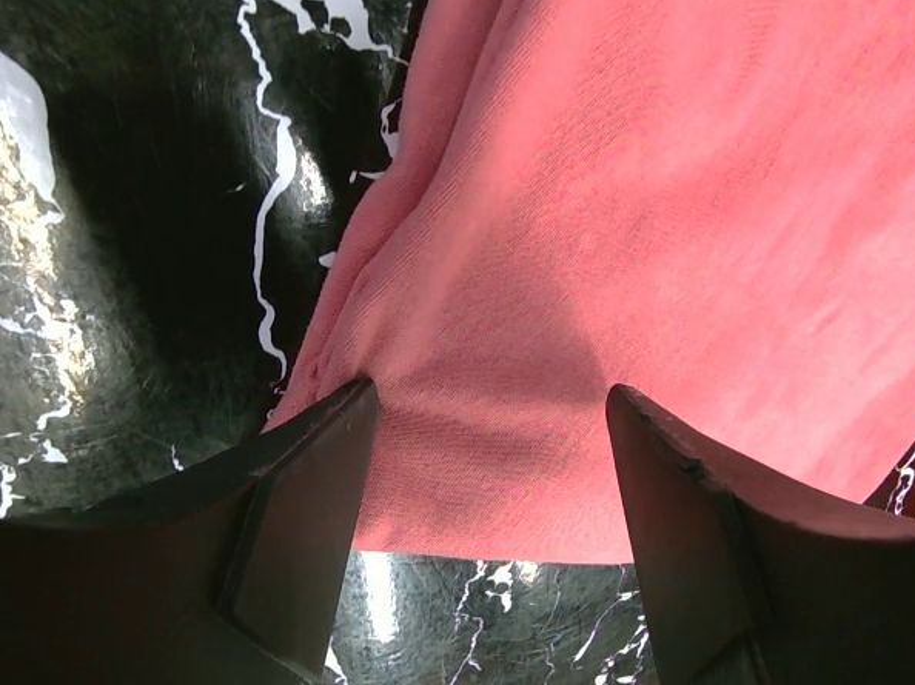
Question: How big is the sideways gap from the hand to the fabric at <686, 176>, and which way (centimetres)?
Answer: Something like 4.9 centimetres to the right.

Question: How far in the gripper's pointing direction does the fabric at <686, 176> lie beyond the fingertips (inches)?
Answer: The fabric at <686, 176> is 1.7 inches ahead.

